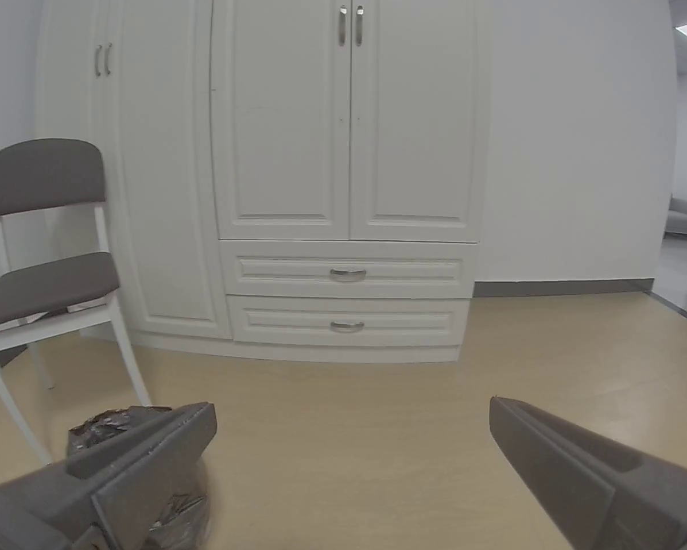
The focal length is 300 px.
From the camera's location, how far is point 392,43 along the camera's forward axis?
0.66 meters

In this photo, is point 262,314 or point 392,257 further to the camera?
point 262,314

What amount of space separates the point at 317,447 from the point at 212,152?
0.86m

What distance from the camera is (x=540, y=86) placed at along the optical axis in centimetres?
108.5

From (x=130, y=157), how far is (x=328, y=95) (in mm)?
653

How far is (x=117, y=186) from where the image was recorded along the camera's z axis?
81.4cm

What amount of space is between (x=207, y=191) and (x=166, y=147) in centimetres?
19.1

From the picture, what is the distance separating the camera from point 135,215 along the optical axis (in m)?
0.85

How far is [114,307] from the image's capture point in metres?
0.59

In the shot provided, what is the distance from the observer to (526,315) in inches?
52.46

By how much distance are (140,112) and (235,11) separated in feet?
1.36

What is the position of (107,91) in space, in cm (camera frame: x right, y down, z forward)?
(-76.5, -57.7, 69.4)

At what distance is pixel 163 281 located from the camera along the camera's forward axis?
3.070ft

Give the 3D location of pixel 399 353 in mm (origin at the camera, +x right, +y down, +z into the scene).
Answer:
(195, 274, 1014)

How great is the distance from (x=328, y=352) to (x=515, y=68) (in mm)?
1474

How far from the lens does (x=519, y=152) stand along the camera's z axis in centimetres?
121.8

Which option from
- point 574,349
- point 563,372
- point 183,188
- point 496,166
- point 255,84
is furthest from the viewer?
point 496,166

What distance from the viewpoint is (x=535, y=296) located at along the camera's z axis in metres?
1.52

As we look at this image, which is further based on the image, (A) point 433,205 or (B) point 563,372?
(B) point 563,372

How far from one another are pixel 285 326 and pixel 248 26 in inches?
36.17

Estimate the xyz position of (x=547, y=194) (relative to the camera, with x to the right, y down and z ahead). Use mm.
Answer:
(1033, -394, 1285)

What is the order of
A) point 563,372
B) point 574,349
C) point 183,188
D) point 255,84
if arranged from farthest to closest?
point 574,349 > point 563,372 > point 183,188 > point 255,84

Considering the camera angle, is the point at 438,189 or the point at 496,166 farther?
the point at 496,166
